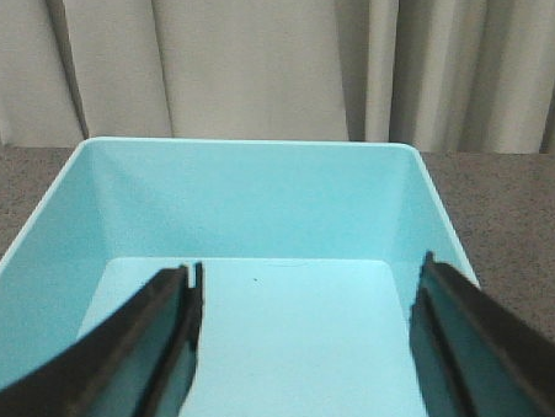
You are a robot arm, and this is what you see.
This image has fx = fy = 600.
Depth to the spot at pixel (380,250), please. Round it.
approx. 0.48 metres
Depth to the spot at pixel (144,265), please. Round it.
approx. 0.47 metres
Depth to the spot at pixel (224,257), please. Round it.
approx. 0.48 metres
